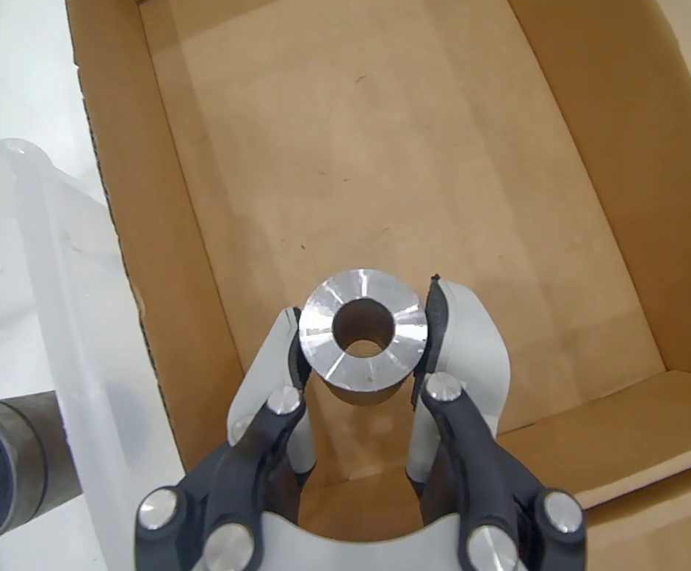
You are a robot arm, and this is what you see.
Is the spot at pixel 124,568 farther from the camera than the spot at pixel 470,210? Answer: No.
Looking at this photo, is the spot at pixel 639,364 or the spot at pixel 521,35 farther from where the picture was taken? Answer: The spot at pixel 521,35.
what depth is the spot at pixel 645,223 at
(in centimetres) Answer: 14.3 cm.
